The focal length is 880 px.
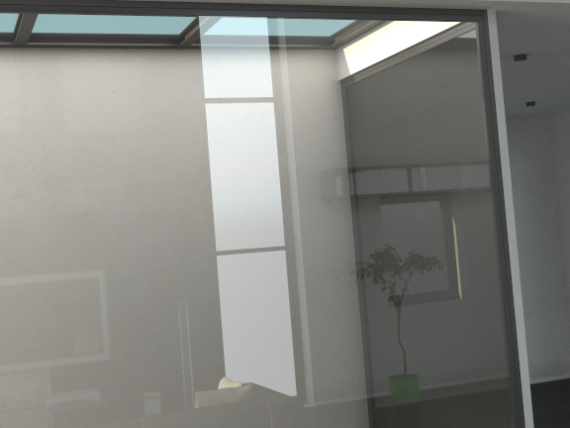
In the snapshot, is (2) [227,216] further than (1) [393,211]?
No

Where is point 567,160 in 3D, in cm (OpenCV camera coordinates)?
(287, -55, 895)

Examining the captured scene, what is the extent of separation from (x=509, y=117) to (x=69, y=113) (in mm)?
6239

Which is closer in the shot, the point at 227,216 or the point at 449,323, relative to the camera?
the point at 227,216

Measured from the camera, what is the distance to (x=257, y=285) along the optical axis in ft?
12.9

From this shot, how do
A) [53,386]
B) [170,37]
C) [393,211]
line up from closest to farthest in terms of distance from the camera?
[53,386], [170,37], [393,211]

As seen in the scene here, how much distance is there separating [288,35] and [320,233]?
0.93m

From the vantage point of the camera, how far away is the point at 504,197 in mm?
4442

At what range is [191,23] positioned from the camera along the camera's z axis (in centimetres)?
390

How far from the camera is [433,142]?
14.2ft

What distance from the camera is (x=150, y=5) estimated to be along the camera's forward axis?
3.83 metres

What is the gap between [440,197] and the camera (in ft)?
14.2

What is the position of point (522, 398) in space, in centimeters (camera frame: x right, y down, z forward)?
(118, 92, 441)

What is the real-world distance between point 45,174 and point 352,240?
1.44 m

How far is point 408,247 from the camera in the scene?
13.9ft

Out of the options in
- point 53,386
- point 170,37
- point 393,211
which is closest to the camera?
point 53,386

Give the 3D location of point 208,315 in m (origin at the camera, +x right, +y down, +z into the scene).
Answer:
(-0.34, 0.44, 3.85)

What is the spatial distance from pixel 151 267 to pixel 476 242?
1640 millimetres

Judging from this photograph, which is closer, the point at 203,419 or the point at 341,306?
the point at 203,419

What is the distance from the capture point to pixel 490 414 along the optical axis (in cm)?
434

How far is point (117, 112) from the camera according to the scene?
3753 millimetres

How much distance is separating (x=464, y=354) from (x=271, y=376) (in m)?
1.01

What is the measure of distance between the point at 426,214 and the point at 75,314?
173 centimetres
